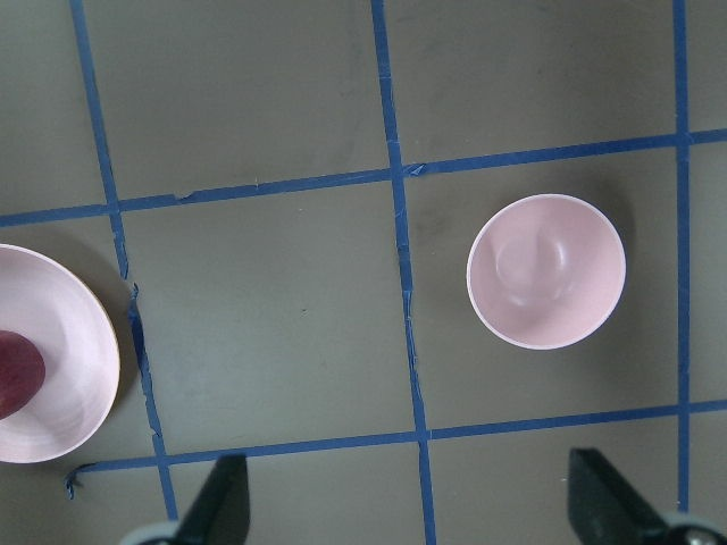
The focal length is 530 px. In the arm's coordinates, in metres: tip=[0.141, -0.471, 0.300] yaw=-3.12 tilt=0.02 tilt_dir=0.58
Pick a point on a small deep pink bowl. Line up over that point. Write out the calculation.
Small deep pink bowl: at (546, 263)
Spot straight below the gripper: (388, 301)
Gap right in the picture ≈ 0.135 m
Gap up in the picture ≈ 0.029 m
Picture right, in the arm's axes = (cos(yaw), sin(yaw)) = (cos(-3.12), sin(-3.12)) = (-1.000, -0.022)
Picture up, in the arm's axes = (-sin(yaw), cos(yaw)) = (0.022, -1.000)
Move = gap right × picture right + gap up × picture up = 0.135 × (-1.000, -0.022) + 0.029 × (0.022, -1.000) = (-0.134, -0.032) m
Target = tip + move = (0.141, -0.471) + (-0.134, -0.032) = (0.007, -0.503) m
Distance to move = √((-0.134)² + (-0.032)²) = 0.138 m
Lined up already (within 0.02 m)? 0.138 ≥ 0.02, so no
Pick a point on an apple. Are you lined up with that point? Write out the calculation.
Apple: at (21, 360)
Spot straight below the gripper: (388, 301)
Gap right in the picture ≈ -0.304 m
Gap up in the picture ≈ -0.036 m
Picture right, in the arm's axes = (cos(yaw), sin(yaw)) = (cos(-3.12), sin(-3.12)) = (-1.000, -0.022)
Picture up, in the arm's axes = (-sin(yaw), cos(yaw)) = (0.022, -1.000)
Move = gap right × picture right + gap up × picture up = -0.304 × (-1.000, -0.022) + (-0.036) × (0.022, -1.000) = (0.303, 0.043) m
Target = tip + move = (0.141, -0.471) + (0.303, 0.043) = (0.444, -0.428) m
Distance to move = √(0.303² + 0.043²) = 0.306 m
Lined up (within 0.02 m)? 0.306 ≥ 0.02, so no
